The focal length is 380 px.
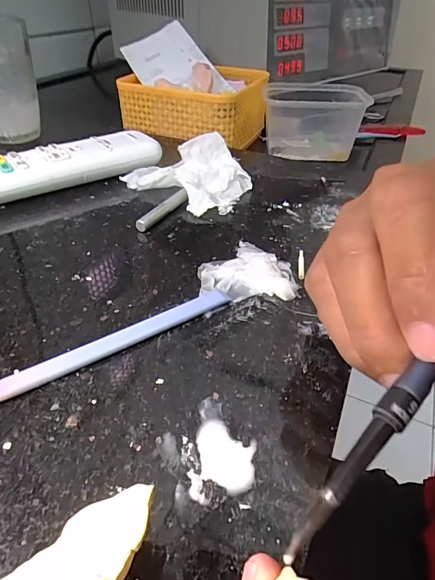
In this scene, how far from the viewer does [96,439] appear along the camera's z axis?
0.135 meters

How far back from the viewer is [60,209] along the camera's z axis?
264mm

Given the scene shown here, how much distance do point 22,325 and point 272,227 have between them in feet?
0.517

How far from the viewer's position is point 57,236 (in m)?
0.237

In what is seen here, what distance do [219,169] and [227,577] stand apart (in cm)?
25.3

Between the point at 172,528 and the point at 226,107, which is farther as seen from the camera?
the point at 226,107

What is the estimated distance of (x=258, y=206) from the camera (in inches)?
10.75

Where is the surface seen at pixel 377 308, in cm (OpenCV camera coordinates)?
(4.7, 0.5, 11.1)

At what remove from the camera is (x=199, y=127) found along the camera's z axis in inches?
14.74

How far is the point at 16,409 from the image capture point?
0.143 metres

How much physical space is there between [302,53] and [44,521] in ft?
1.925

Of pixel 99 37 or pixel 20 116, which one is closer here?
pixel 20 116

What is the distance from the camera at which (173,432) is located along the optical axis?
0.138 m

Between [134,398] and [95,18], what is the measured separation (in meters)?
0.882

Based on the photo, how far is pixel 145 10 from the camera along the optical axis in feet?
2.015

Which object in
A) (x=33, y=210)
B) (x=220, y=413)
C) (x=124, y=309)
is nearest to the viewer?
(x=220, y=413)

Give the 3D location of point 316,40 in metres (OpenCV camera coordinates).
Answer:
(0.141, -0.355, 0.541)

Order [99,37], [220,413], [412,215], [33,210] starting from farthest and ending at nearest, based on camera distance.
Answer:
[99,37] → [33,210] → [220,413] → [412,215]

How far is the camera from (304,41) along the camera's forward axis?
1.731ft

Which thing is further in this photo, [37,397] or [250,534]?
[37,397]

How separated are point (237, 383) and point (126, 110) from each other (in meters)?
0.347

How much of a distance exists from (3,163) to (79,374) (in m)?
0.192

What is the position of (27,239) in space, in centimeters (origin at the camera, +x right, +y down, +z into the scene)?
(-11.6, -3.1, 23.2)
